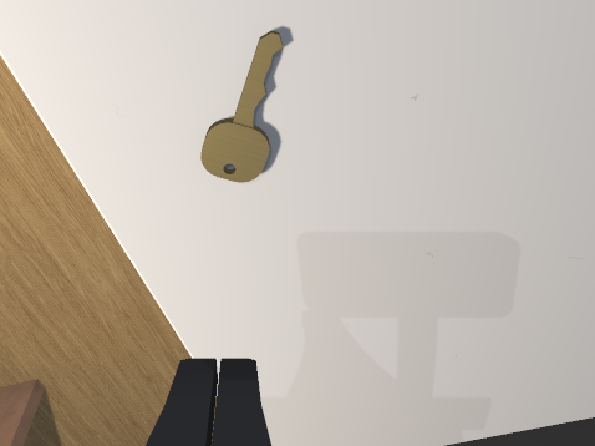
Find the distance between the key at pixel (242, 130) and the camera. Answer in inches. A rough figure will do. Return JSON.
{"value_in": 7}
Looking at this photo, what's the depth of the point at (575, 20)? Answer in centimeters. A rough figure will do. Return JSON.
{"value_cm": 17}
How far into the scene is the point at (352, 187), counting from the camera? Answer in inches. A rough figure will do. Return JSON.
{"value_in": 8}
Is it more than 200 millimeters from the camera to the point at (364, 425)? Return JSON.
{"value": true}
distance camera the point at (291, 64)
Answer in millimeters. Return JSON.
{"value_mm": 174}
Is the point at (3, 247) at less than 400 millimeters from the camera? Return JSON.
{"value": false}
